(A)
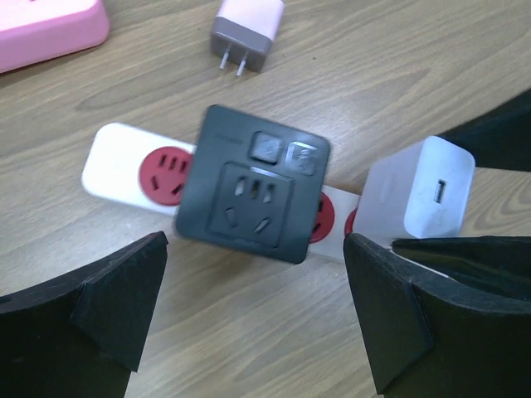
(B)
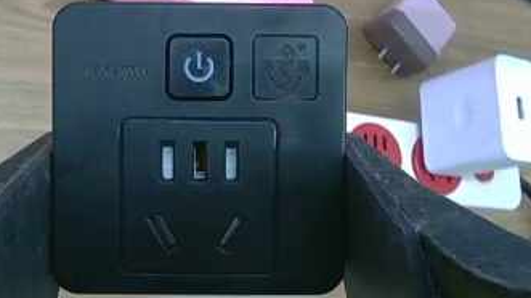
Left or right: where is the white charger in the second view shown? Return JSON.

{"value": "right"}

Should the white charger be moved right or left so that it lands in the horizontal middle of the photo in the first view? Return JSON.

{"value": "left"}

